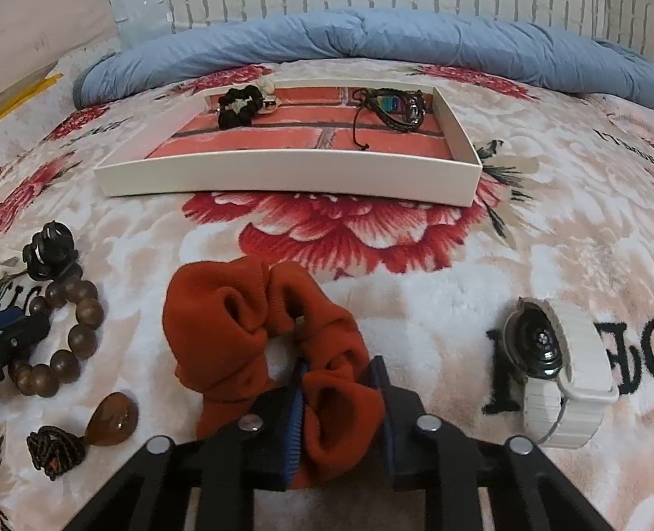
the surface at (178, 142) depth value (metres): 0.312
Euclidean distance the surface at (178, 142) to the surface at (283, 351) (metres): 0.301
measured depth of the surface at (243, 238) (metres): 0.190
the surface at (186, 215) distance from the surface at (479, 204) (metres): 0.220
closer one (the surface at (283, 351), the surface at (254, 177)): surface at (283, 351)
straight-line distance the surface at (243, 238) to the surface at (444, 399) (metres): 0.146
